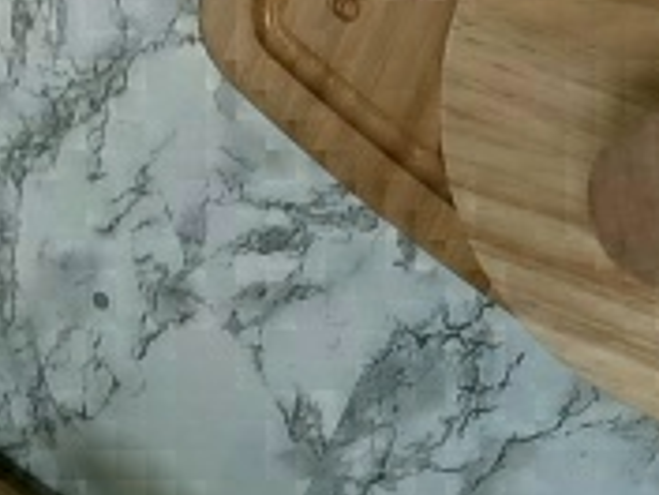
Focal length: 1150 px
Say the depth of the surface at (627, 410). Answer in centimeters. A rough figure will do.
31 cm
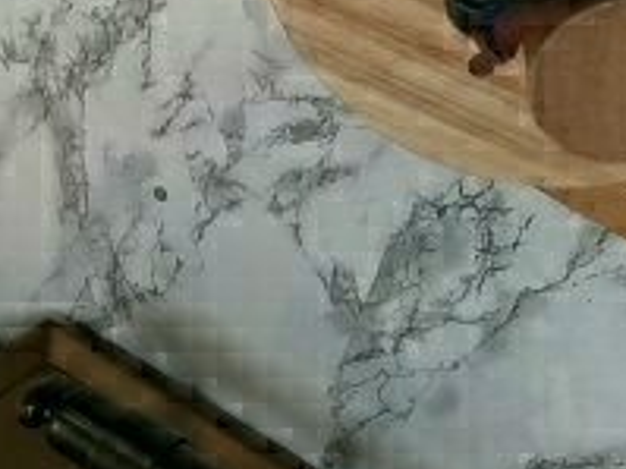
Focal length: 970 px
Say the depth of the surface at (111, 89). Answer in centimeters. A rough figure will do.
36 cm
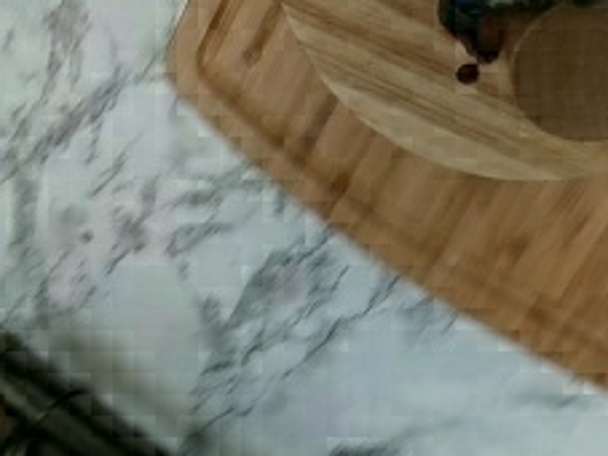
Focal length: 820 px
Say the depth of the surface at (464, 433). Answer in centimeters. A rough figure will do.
37 cm
